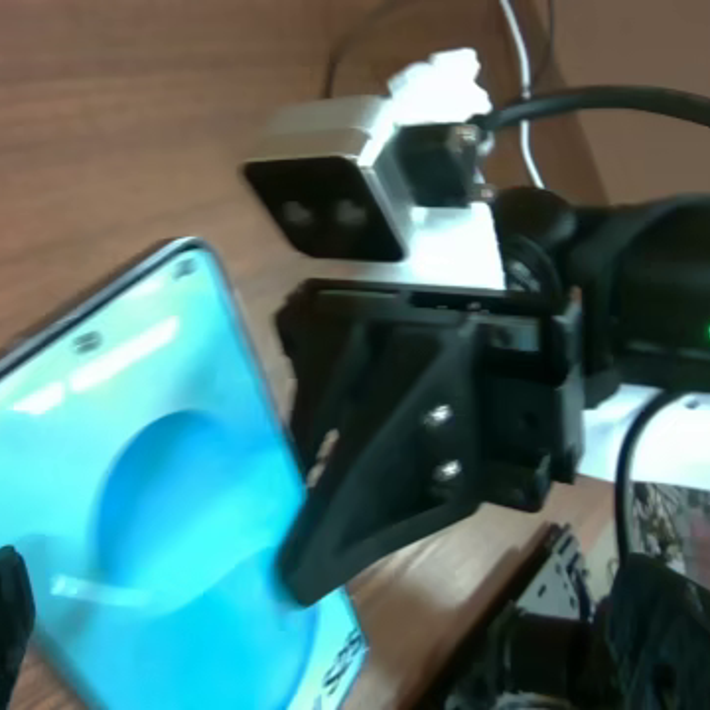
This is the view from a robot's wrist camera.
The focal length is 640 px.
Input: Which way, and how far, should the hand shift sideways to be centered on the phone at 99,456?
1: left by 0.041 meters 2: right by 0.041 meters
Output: 1
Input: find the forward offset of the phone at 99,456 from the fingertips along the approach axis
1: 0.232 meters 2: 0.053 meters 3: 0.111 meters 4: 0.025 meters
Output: 4
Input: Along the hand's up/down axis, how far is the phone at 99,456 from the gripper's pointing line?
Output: Up by 0.005 meters
